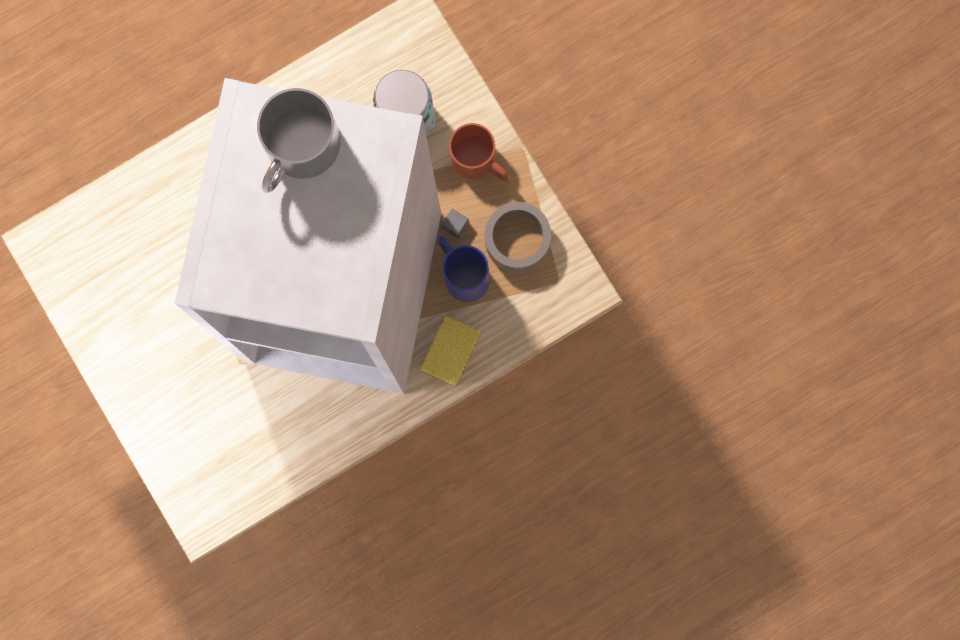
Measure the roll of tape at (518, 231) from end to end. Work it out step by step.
Actual span ≈ 10.6 cm
Endpoints: (518, 202), (518, 272)
Span in the image = 272 − 202 = 70 px
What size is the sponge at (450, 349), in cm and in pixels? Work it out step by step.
Actual span ≈ 9.2 cm
Endpoints: (437, 378), (463, 323)
Span in the image = √((463 − 437)² + (378 − 323)²) = 61 px
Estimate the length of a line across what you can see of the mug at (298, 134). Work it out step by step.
Actual span ≈ 10.8 cm
Endpoints: (295, 88), (302, 178)
Span in the image = √((302 − 295)² + (178 − 88)²) = 90 px
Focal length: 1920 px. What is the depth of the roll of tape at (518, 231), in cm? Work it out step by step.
Depth = focal length × actual span / span in the image = 1920 × 10.6 / 70 = 290.7 cm
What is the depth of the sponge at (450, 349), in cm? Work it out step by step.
Depth = focal length × actual span / span in the image = 1920 × 9.2 / 61 = 289.6 cm
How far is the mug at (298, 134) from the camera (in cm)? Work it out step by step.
Depth = focal length × actual span / span in the image = 1920 × 10.8 / 90 = 230.4 cm
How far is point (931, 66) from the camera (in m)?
3.60
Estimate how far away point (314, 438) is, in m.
2.88
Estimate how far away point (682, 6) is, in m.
3.63
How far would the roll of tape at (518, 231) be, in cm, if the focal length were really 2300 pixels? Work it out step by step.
Depth = focal length × actual span / span in the image = 2300 × 10.6 / 70 = 348.3 cm
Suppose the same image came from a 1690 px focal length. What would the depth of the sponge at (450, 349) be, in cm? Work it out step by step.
Depth = focal length × actual span / span in the image = 1690 × 9.2 / 61 = 254.9 cm
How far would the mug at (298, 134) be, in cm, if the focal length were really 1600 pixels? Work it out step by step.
Depth = focal length × actual span / span in the image = 1600 × 10.8 / 90 = 192.0 cm
